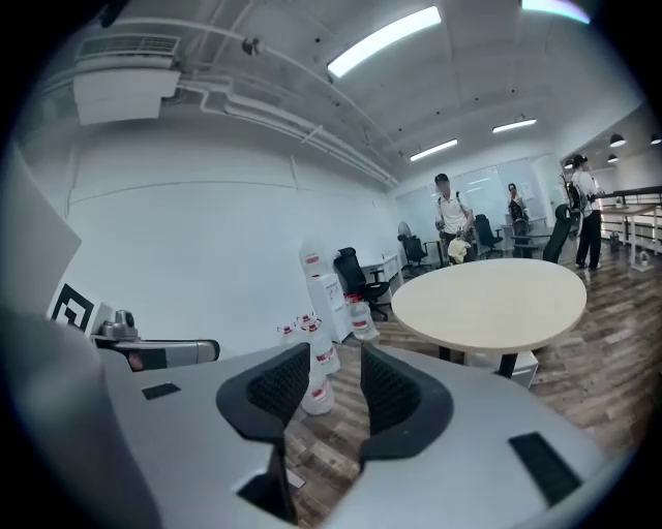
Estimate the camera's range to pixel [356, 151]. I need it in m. 2.700
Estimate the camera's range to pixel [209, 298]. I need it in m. 1.243
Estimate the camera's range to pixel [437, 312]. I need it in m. 0.609
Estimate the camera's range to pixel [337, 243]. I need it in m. 2.758
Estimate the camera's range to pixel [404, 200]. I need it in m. 4.993
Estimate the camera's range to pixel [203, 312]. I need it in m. 1.178
